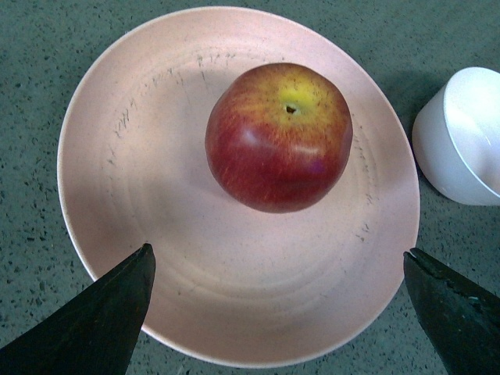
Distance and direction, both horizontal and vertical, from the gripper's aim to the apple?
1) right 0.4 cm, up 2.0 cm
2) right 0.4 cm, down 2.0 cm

1

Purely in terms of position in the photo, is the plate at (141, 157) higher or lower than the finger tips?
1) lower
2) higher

2

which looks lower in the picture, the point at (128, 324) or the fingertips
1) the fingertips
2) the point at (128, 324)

2

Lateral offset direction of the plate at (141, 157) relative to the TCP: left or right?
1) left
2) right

1

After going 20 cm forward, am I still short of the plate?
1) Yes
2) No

2

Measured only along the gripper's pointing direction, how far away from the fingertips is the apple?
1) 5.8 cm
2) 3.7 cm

1

